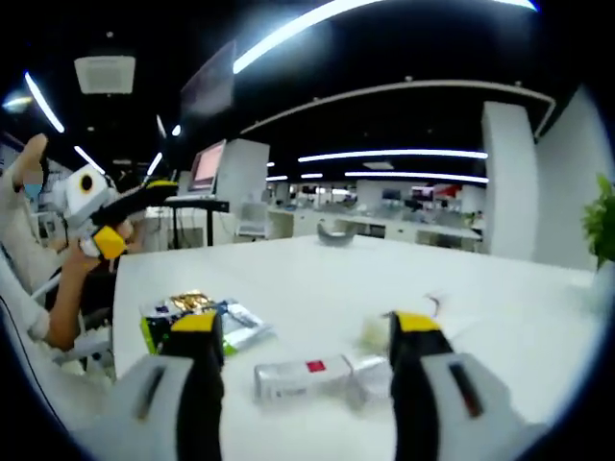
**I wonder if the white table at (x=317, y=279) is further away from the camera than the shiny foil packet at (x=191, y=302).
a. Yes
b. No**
a.

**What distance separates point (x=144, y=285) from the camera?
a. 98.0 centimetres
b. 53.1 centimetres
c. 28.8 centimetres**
c.

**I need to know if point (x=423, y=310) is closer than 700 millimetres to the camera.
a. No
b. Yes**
b.

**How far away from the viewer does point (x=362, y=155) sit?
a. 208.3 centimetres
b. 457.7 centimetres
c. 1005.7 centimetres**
b.

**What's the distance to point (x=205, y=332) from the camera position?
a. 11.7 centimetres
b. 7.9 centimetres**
b.

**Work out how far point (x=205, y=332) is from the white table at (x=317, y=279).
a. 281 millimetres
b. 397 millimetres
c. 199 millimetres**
b.

